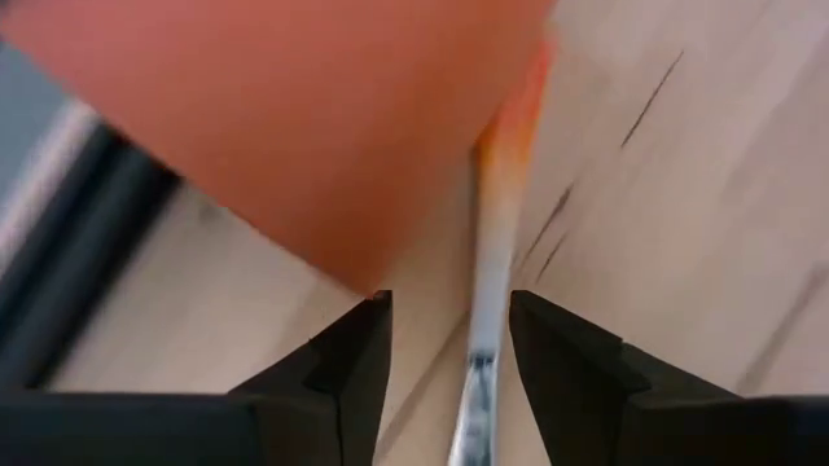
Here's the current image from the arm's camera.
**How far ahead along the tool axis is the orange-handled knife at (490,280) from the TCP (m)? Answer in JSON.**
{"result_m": 0.020}

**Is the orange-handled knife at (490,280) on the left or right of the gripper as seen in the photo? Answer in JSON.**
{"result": "right"}

